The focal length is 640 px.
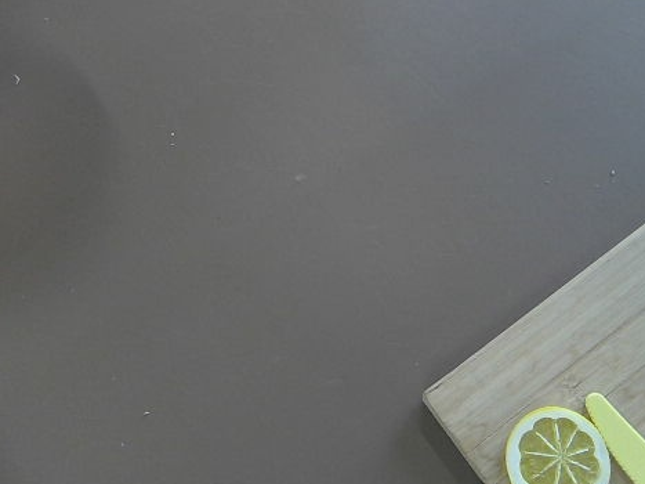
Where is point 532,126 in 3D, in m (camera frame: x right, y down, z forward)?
(0.143, -0.079, 0.435)

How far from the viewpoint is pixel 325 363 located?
1.293 ft

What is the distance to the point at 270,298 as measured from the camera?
407 mm

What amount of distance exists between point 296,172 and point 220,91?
3.21 inches

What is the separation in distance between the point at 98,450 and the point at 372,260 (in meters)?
0.20

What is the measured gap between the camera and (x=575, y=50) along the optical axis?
0.45 meters

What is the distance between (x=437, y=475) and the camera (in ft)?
1.22

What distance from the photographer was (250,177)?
17.00 inches

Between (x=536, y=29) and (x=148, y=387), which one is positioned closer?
(x=148, y=387)

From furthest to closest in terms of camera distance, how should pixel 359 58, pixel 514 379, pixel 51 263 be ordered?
pixel 359 58
pixel 51 263
pixel 514 379

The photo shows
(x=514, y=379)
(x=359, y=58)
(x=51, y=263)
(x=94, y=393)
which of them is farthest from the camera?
(x=359, y=58)

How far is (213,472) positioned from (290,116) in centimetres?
23.4

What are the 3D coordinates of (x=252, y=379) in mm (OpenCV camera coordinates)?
(-43, 84, 393)

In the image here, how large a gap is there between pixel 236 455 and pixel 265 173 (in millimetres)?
180

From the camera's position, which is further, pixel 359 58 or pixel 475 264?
pixel 359 58

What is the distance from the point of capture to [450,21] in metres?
0.46

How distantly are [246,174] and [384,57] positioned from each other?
130mm

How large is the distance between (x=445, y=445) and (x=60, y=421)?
23.1 cm

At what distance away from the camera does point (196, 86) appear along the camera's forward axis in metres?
0.45

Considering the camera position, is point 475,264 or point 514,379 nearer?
point 514,379

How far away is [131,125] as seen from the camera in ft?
1.47

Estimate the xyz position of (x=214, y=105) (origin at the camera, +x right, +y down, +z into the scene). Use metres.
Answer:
(-0.075, -0.094, 0.448)

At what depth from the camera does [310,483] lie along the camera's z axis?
1.228 feet
